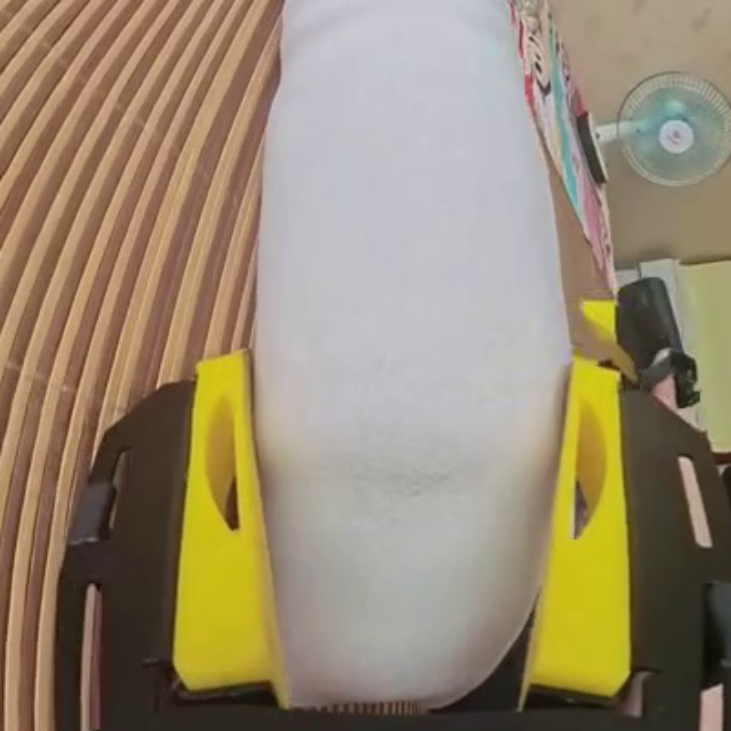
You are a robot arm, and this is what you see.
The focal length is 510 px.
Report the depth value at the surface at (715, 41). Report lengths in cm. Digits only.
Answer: 127
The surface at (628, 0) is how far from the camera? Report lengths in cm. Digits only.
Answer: 125
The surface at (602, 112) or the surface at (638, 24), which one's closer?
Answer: surface at (638, 24)
